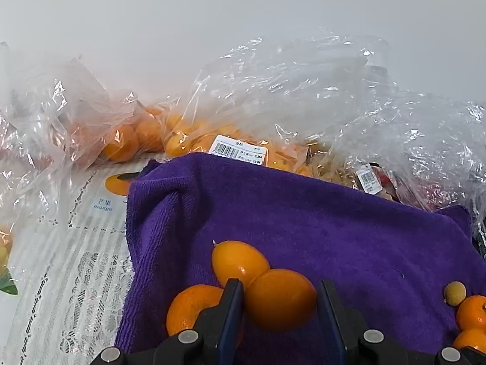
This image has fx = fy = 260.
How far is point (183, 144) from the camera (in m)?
0.254
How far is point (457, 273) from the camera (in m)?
0.257
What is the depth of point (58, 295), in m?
0.114
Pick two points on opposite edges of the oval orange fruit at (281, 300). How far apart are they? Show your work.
Physical span ~ 3.0 cm
Edge pixels: (281, 269), (281, 332)
Span in pixels = 332 - 269 = 63 px
